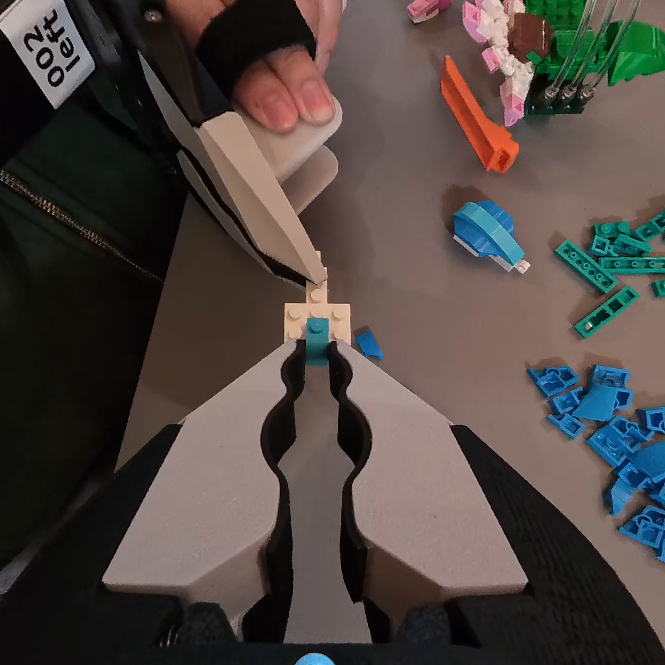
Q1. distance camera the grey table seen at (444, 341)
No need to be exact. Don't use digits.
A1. Twenty-two centimetres.

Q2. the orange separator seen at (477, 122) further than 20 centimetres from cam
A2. Yes.

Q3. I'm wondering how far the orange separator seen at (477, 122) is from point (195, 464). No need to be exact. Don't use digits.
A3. Twenty-three centimetres.

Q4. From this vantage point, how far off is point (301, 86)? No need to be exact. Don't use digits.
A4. Seventeen centimetres.

